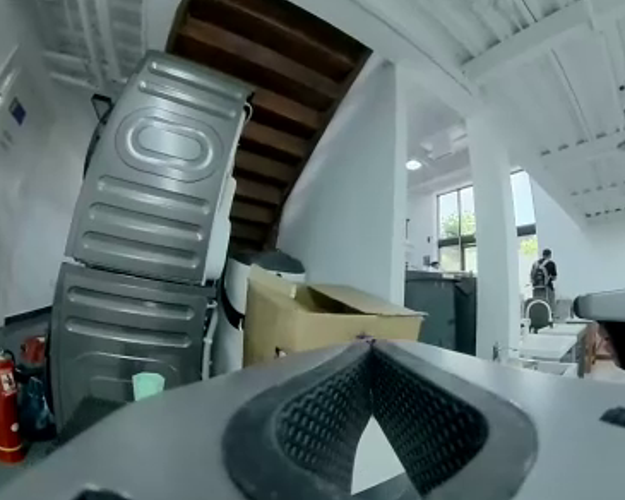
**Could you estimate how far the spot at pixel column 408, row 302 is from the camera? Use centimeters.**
139.7 cm

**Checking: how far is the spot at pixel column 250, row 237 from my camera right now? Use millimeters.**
2742 mm

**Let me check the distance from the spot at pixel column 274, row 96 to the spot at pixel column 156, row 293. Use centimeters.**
156.6 cm

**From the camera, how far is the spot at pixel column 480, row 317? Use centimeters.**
155.8 cm

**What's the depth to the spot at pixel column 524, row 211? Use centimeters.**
482.9 cm

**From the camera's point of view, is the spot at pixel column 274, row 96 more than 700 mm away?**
yes

